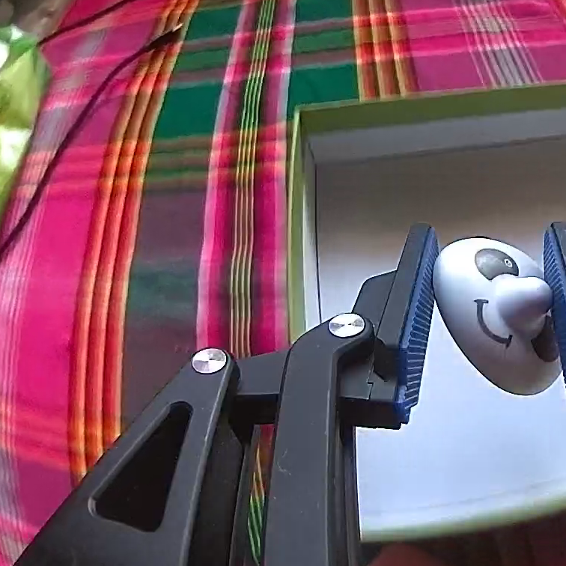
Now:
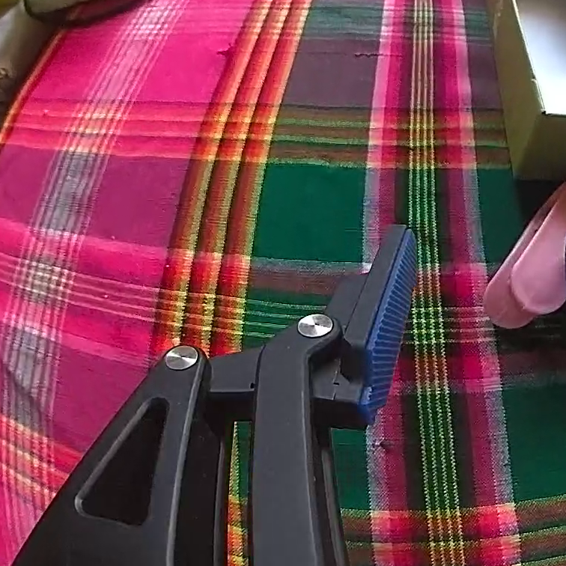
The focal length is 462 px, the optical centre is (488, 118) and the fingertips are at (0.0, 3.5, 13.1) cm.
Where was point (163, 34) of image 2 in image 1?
[19, 310]
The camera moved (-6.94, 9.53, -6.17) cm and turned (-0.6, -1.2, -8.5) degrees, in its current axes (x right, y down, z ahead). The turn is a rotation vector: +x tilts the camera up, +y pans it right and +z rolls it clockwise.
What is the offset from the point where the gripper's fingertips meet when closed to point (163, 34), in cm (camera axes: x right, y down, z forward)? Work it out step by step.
Same point in image 1: (19, 310)
Lens distortion: too large to triangulate
Depth ≈ 17.9 cm
Right of the camera ≈ -15.6 cm
Down from the camera ≈ -4.0 cm
Offset = (right, down, depth) − fingertips = (-15.6, -4.0, 17.9) − (0.0, 3.5, 13.1) = (-15.6, -7.5, 4.8) cm
Between the fingers? no
